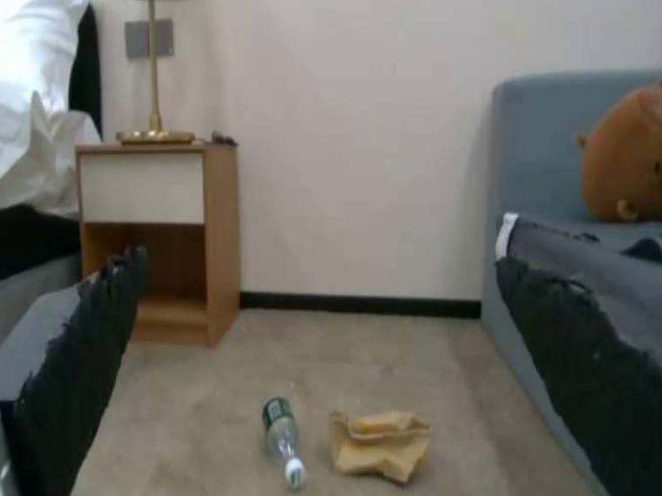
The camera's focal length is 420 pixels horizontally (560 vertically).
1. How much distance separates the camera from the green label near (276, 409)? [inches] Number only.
32
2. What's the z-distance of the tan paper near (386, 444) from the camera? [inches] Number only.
30
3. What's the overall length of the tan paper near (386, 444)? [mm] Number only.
170
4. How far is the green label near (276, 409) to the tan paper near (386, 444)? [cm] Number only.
21
